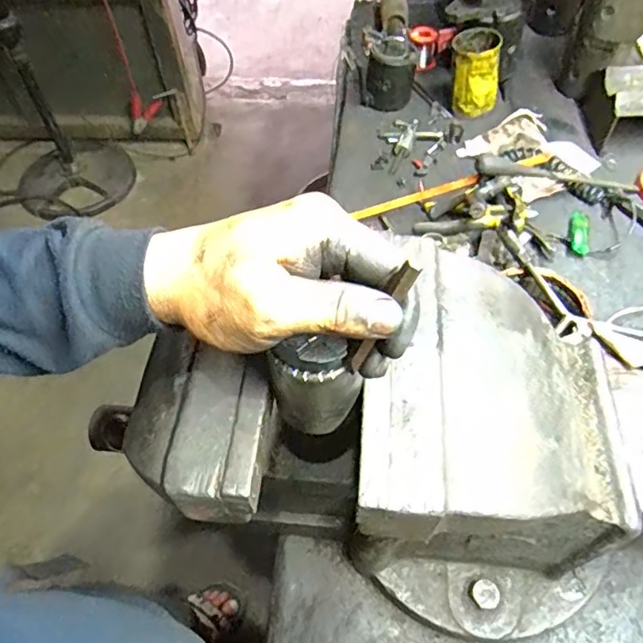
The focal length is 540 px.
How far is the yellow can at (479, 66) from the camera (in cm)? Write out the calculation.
Opposite edges: (476, 26), (476, 117)
Actual size ≈ 14.8 cm
Size in pixels = 117 − 26 = 91 px
Distance = focal length × actual size / size in pixels = 540 × 14.8 / 91 = 87.8 cm
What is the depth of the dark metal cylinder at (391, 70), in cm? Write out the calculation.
Opposite edges: (391, 36), (392, 111)
Actual size ≈ 12.8 cm
Size in pixels = √((392 − 391)² + (111 − 36)²) = 75 px
Distance = focal length × actual size / size in pixels = 540 × 12.8 / 75 = 92.2 cm
